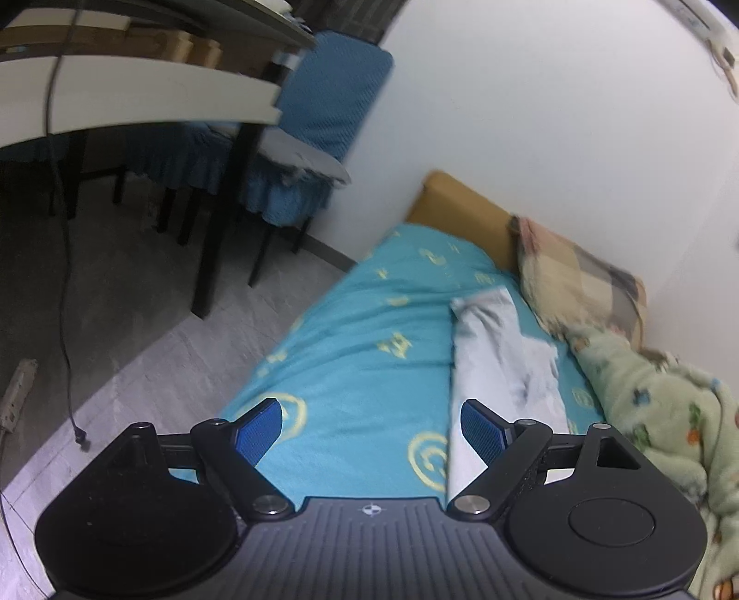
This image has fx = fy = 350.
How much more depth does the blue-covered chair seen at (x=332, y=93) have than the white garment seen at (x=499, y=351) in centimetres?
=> 56.3
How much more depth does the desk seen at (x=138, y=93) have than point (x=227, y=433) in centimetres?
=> 17.5
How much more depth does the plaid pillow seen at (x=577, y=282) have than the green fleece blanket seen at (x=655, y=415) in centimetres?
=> 45.9
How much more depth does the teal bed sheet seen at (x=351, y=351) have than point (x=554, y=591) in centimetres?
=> 39.7
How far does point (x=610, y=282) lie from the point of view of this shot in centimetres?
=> 102.6
